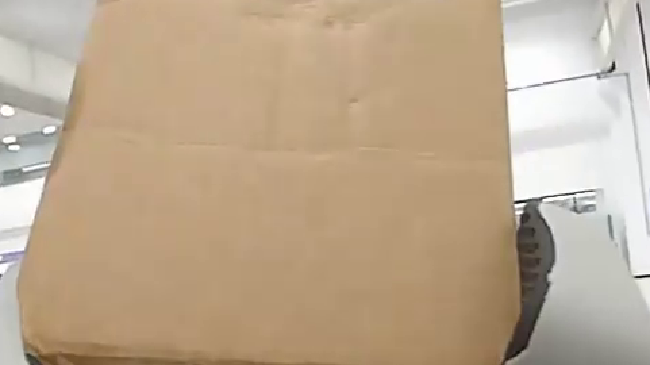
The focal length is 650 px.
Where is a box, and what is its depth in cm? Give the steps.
Pixel: (266, 221)
Opposite edges: (32, 226), (512, 224)
Size in the image = sqrt((512 - 32)^2 + (226 - 224)^2) = 480 px
Actual size: about 7.8 cm
Distance = focal length * actual size / size in the image = 650 * 7.8 / 480 = 10.6 cm
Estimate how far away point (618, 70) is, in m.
6.995
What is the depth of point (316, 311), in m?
0.102
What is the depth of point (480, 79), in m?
0.118
